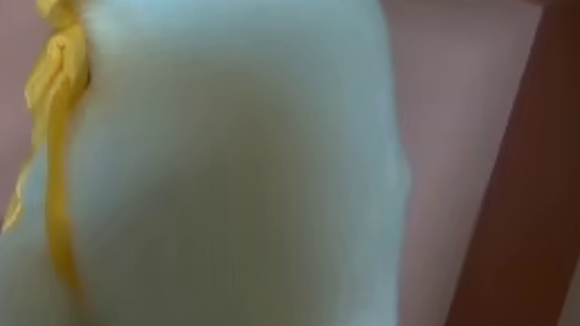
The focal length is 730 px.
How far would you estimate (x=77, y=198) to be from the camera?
0.280 feet

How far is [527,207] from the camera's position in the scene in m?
0.222

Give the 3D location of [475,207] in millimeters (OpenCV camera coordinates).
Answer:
(62, 15, 261)

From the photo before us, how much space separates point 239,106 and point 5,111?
7.50 inches

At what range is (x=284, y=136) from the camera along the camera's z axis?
0.089 metres

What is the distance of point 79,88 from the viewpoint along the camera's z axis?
0.297 feet

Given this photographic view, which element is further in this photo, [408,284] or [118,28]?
[408,284]

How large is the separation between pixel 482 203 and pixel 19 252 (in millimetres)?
200

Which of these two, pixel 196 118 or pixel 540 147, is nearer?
pixel 196 118

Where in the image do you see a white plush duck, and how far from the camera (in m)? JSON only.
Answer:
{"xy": [216, 140], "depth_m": 0.087}

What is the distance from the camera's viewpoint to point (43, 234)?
0.085 m

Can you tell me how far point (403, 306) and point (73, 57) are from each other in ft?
0.643

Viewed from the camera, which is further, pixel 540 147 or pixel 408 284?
pixel 408 284

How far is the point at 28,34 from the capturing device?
0.250m

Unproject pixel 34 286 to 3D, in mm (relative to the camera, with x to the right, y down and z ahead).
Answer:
(-30, 15, 84)

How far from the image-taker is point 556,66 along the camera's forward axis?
23.1 cm

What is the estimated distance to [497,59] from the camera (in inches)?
10.13
